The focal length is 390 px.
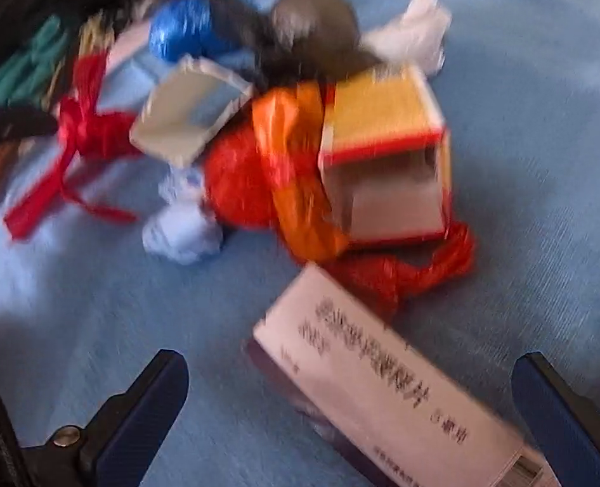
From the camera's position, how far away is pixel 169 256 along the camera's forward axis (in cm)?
19.5

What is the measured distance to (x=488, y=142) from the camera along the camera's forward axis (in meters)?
0.18

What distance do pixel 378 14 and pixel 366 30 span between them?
3.5 cm

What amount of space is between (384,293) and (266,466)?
0.08 meters

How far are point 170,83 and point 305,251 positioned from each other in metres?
0.11

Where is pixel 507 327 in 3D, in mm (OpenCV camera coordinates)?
(76, 32, 129)

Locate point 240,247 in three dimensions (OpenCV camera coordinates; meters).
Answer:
(-0.029, 0.002, 0.188)

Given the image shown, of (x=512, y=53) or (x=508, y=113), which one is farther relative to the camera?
(x=512, y=53)

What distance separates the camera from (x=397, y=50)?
0.19 meters

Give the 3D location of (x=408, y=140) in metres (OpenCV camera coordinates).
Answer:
(0.036, -0.035, 0.124)

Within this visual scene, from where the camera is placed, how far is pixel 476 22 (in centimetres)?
25.7

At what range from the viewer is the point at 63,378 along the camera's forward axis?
173mm

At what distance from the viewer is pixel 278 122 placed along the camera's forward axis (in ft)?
0.47

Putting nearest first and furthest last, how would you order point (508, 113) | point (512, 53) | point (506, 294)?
point (506, 294) < point (508, 113) < point (512, 53)

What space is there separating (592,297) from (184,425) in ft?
0.57

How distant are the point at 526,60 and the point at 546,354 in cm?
20.3

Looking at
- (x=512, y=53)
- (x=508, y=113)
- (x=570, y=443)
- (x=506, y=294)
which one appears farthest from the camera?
(x=512, y=53)

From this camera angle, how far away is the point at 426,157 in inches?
5.34

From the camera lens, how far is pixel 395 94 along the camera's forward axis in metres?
0.14

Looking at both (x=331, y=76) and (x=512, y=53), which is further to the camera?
(x=512, y=53)

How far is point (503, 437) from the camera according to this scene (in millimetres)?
92

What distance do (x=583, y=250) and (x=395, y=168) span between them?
3.53 inches
